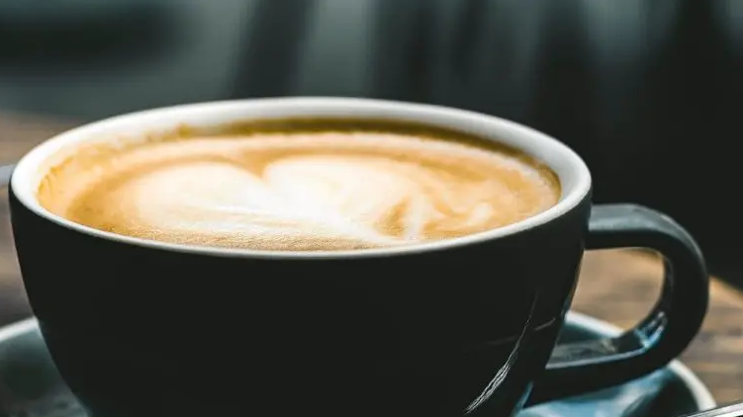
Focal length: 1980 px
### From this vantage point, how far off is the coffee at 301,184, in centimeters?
39.2

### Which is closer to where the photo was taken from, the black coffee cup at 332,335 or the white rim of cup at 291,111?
black coffee cup

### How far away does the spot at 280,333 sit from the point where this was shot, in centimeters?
32.3

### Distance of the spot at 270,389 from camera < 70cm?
Yes.

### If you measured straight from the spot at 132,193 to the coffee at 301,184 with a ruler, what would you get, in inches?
1.3

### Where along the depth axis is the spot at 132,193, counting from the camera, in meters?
0.382

